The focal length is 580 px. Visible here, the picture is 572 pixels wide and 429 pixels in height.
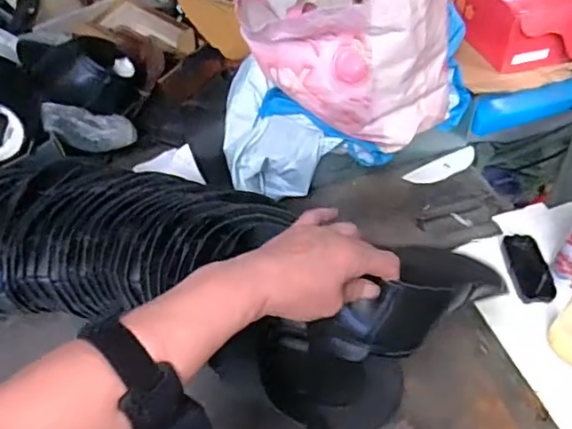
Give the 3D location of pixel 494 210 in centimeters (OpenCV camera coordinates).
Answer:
(33.4, -0.6, 89.8)

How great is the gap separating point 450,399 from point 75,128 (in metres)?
0.685

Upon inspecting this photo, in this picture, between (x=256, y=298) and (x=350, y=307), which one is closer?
(x=256, y=298)

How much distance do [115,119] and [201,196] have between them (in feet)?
1.049

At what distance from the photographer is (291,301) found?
15.83 inches

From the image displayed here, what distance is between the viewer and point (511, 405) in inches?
27.20

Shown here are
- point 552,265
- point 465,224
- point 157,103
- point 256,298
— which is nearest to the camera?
point 256,298

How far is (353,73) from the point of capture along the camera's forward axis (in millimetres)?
772

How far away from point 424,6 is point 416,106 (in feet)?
0.524

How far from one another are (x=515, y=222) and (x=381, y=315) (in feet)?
1.588

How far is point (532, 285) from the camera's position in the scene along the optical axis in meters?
0.763

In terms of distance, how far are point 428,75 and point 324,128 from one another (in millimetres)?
173

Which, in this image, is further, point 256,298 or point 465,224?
point 465,224

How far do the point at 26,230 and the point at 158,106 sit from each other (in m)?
0.431

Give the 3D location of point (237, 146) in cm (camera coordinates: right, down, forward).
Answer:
(-7.3, -10.5, 89.4)

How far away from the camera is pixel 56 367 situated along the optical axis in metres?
0.316

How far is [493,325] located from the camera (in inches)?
29.30

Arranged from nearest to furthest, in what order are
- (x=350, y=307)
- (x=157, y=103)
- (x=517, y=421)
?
(x=350, y=307)
(x=517, y=421)
(x=157, y=103)

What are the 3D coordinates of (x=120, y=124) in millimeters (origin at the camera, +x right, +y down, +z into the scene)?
(-264, -144, 951)

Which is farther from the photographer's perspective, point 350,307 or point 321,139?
point 321,139

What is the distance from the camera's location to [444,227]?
875 mm

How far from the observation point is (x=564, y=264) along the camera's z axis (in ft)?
2.510

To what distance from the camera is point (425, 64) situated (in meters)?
0.773
